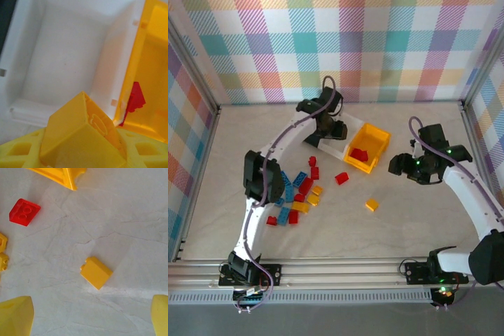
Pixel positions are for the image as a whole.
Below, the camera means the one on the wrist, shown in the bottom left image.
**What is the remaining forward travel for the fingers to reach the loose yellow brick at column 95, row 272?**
roughly 14.5 centimetres

